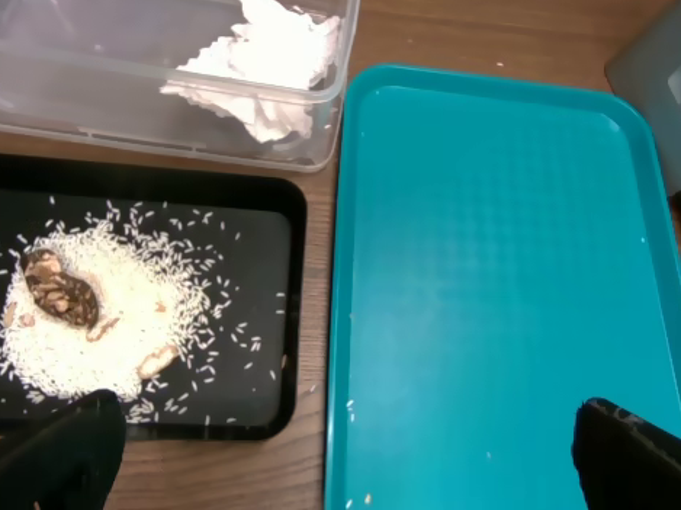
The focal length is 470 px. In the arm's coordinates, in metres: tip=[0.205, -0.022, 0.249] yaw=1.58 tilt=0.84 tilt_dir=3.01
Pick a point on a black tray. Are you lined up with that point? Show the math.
Black tray: at (266, 409)
Spot straight below the gripper: (292, 430)
Offset right in the picture ≈ -0.020 m
Offset up in the picture ≈ 0.014 m
Picture right, in the arm's axes = (cos(yaw), sin(yaw)) = (cos(1.58), sin(1.58)) = (-0.009, 1.000)
Picture up, in the arm's axes = (-sin(yaw), cos(yaw)) = (-1.000, -0.009)
Move = offset right * picture right + offset up * picture up = -0.020 * (-0.009, 1.000) + 0.014 * (-1.000, -0.009) = (-0.014, -0.020) m
Target = tip + move = (0.205, -0.022) + (-0.014, -0.020) = (0.191, -0.042) m
Length of the move = sqrt((-0.014)^2 + (-0.020)^2) = 0.024 m
Lined up (within 0.02 m)? 0.024 >= 0.02, so no
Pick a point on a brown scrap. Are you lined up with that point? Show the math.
Brown scrap: at (64, 295)
Spot straight below the gripper: (292, 430)
Offset right in the picture ≈ -0.157 m
Offset up in the picture ≈ 0.082 m
Picture right, in the arm's axes = (cos(yaw), sin(yaw)) = (cos(1.58), sin(1.58)) = (-0.009, 1.000)
Picture up, in the arm's axes = (-sin(yaw), cos(yaw)) = (-1.000, -0.009)
Move = offset right * picture right + offset up * picture up = -0.157 * (-0.009, 1.000) + 0.082 * (-1.000, -0.009) = (-0.081, -0.158) m
Target = tip + move = (0.205, -0.022) + (-0.081, -0.158) = (0.124, -0.180) m
Length of the move = sqrt((-0.081)^2 + (-0.158)^2) = 0.178 m
Lined up (within 0.02 m)? 0.178 >= 0.02, so no
